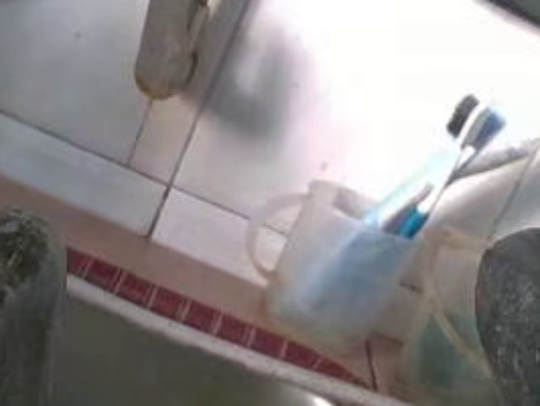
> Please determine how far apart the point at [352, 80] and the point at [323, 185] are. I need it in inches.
2.5
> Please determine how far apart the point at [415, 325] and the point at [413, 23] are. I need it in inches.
6.8
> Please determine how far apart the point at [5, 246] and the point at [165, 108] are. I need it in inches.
16.4
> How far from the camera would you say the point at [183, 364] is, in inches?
17.0
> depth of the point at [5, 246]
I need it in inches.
3.3
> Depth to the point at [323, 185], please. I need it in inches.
19.2
